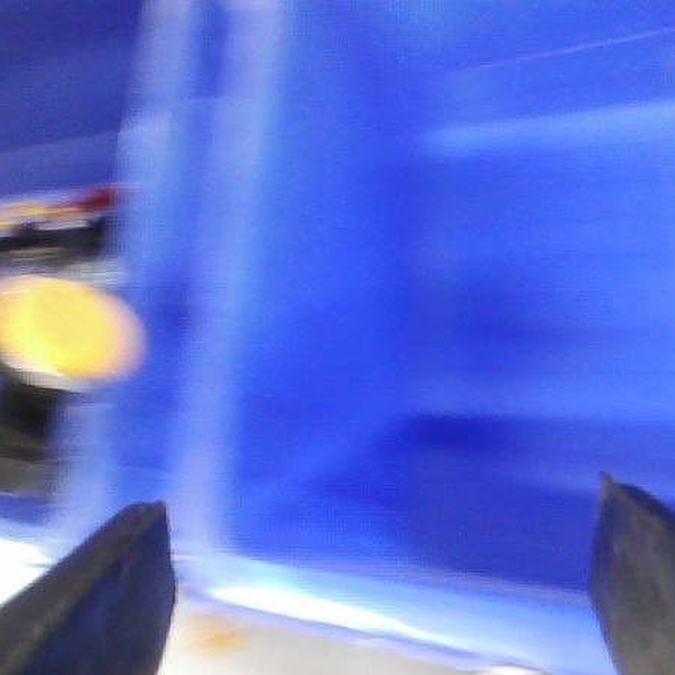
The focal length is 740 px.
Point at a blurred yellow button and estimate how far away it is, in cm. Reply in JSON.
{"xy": [55, 328], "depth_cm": 22.5}
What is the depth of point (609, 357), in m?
0.374
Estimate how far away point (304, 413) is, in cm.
30.5
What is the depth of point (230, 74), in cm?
35.7
